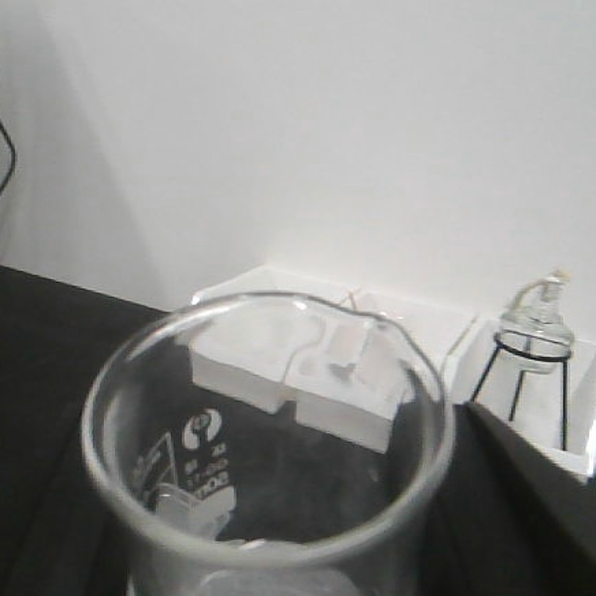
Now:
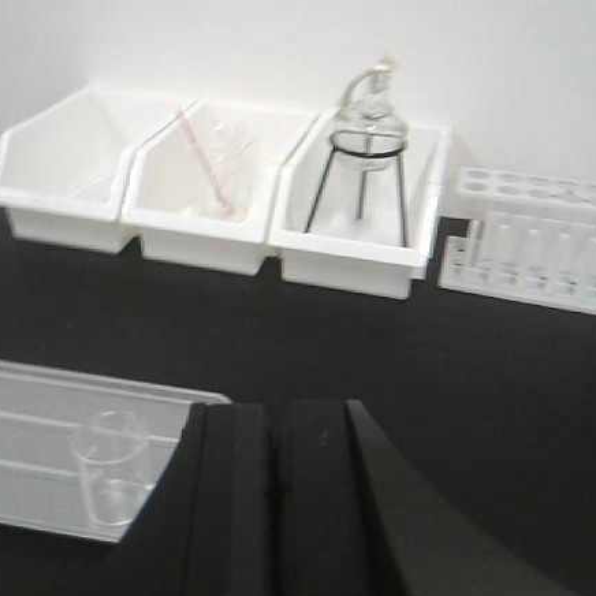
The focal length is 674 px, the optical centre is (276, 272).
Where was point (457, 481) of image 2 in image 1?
out of view
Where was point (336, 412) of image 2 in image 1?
on the gripper
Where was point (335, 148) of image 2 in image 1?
[500, 345]
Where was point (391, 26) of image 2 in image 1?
[559, 245]
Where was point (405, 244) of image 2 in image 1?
[565, 449]
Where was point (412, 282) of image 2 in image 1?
hidden
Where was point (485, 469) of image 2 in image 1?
out of view
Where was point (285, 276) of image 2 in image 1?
hidden
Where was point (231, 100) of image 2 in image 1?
[394, 291]
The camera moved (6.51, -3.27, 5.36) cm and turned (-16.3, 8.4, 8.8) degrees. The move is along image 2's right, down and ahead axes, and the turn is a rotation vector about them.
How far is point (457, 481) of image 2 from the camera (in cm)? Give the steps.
In image 1: out of view, so can't triangulate
Depth ≈ 47.1 cm
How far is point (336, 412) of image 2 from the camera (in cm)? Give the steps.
In image 1: it moves with the camera, so can't triangulate
Depth ≈ 11.1 cm
